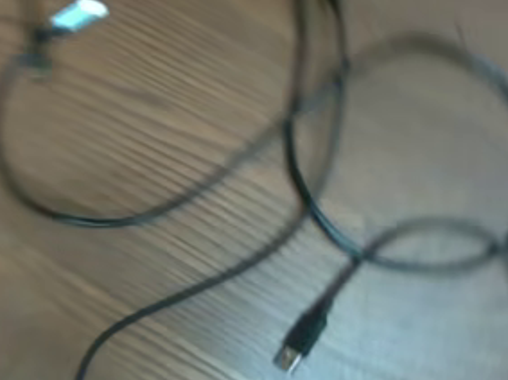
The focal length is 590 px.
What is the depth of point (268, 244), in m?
0.364
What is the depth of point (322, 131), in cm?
37.1
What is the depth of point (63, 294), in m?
0.363
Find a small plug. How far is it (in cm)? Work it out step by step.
Location: (304, 334)
Edge pixels: (280, 369), (326, 301)
Size in pixels = sqrt((326 - 280)^2 + (369 - 301)^2) = 82 px
Physical size ≈ 5.1 cm
Depth = focal length * physical size / size in pixels = 590 * 5.1 / 82 = 36.7 cm
